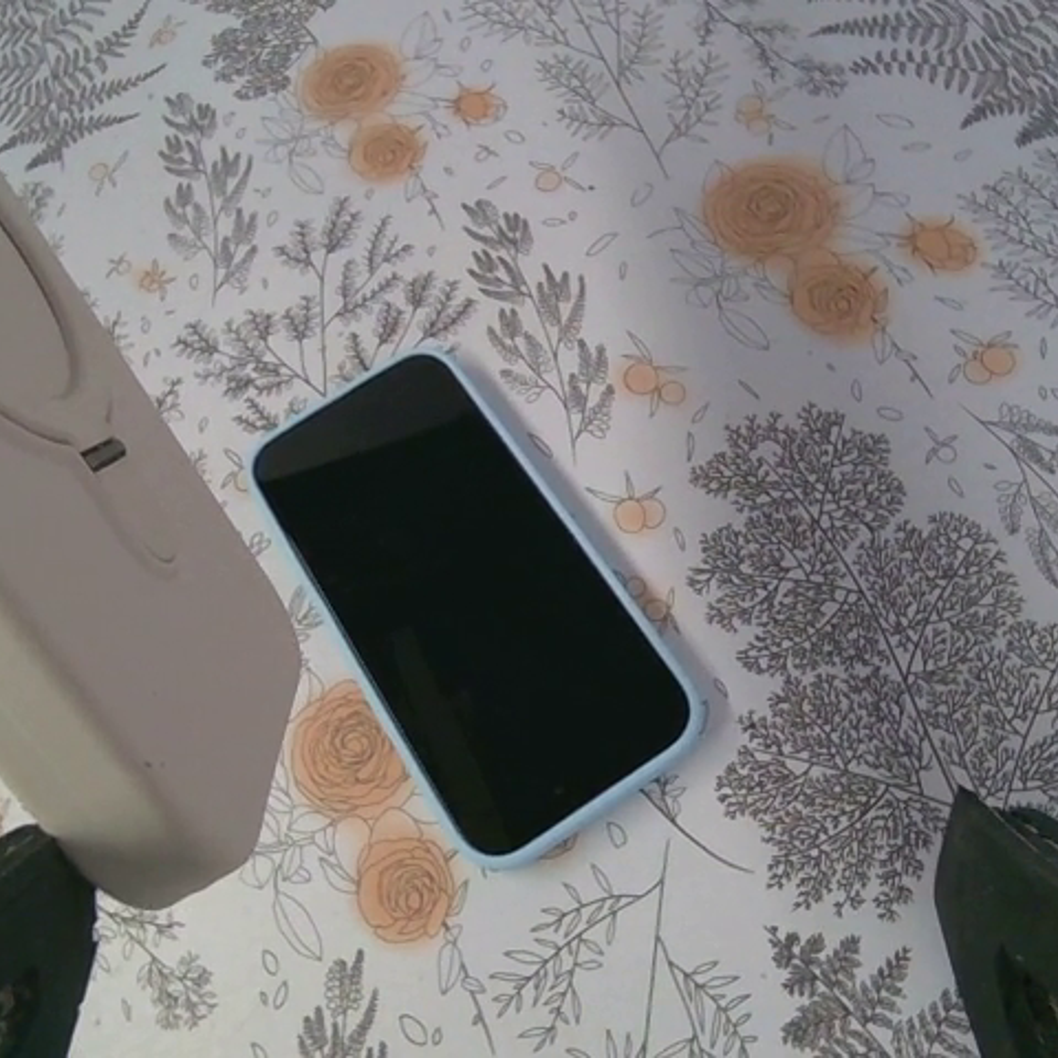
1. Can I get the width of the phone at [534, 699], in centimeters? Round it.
approx. 7 cm
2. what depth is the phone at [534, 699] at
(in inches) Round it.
approx. 10 in
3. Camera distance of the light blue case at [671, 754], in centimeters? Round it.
approx. 24 cm
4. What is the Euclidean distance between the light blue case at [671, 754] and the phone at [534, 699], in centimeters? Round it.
approx. 4 cm
